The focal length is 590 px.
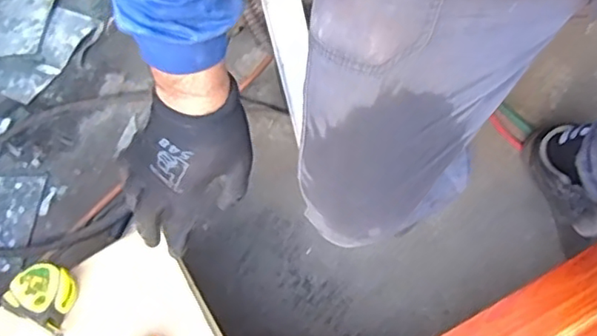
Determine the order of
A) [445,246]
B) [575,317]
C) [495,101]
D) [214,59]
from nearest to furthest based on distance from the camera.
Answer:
[214,59] → [495,101] → [575,317] → [445,246]

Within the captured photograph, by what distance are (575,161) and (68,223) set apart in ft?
2.82

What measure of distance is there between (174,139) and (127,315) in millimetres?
303

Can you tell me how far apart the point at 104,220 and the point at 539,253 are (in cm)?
75.2

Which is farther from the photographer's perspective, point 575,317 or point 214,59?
point 575,317

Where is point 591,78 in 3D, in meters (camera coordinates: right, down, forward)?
(0.573, -0.175, 1.075)

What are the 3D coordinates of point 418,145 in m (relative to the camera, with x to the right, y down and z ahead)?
(0.110, -0.021, 0.520)

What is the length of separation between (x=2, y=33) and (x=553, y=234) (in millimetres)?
1208

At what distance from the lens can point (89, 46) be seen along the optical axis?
4.299 feet

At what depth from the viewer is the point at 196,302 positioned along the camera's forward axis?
28.51 inches

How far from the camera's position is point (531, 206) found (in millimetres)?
990

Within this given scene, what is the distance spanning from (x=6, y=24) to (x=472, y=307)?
114.8 centimetres

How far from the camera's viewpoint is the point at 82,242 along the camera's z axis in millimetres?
1072

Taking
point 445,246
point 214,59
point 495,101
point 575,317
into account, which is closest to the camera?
point 214,59

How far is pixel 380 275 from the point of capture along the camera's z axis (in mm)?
980

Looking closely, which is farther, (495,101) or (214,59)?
(495,101)

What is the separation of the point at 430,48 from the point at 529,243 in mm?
602

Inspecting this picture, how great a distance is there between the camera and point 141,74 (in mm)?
1255

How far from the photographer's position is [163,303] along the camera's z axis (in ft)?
2.38

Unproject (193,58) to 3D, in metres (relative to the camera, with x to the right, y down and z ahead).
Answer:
(-0.078, -0.085, 0.460)

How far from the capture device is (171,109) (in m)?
0.52

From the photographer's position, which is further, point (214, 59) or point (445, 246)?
point (445, 246)

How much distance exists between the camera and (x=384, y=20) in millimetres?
486
